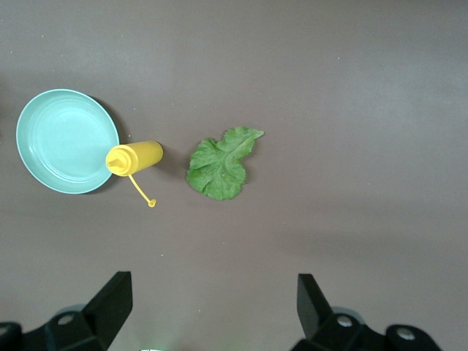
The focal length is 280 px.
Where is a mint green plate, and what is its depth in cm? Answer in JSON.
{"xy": [67, 134], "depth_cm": 54.9}
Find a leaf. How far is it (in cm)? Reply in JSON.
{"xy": [216, 172], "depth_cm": 54.7}
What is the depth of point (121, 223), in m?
0.588
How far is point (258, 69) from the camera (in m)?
0.517
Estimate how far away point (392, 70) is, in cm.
50.9
